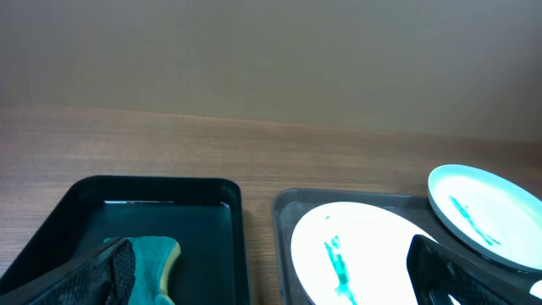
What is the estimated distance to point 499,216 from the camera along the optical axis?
15.84 inches

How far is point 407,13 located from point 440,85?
0.196 metres

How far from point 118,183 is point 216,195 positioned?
0.114 meters

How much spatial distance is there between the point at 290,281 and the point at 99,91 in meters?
0.522

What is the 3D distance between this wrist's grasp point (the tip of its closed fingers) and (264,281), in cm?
20.2

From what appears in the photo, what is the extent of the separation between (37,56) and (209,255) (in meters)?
0.512

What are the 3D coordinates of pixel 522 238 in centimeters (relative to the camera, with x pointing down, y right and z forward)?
(11.7, 34.5, 37.4)

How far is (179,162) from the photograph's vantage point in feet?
1.426

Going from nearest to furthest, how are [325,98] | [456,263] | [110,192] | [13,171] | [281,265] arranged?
[456,263]
[281,265]
[110,192]
[13,171]
[325,98]

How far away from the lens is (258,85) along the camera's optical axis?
581 mm

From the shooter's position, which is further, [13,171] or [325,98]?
[325,98]

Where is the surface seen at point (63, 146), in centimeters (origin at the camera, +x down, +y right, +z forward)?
(-1.0, -32.7, 42.7)

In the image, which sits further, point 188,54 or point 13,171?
point 188,54

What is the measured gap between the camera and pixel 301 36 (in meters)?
0.538

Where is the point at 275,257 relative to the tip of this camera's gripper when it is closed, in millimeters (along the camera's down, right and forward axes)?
(81, 5, 206)

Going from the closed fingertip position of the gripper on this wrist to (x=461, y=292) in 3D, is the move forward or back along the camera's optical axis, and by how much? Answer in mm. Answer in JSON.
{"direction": "back", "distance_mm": 28}

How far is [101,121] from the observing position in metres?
0.515

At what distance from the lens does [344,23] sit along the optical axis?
53.4 cm

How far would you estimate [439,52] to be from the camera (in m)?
0.587

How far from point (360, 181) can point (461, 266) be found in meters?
0.405

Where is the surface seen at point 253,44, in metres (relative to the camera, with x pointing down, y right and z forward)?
(-0.212, -0.035, 0.535)

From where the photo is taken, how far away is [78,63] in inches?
20.33

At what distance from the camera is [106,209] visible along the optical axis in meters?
0.323

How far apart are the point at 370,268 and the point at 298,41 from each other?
0.427m

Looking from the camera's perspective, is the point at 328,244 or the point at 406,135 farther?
the point at 406,135

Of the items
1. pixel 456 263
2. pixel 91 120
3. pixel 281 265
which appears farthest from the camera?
pixel 91 120

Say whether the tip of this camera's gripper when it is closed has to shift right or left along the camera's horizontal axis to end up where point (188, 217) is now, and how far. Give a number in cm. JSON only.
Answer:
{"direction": "left", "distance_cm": 10.0}
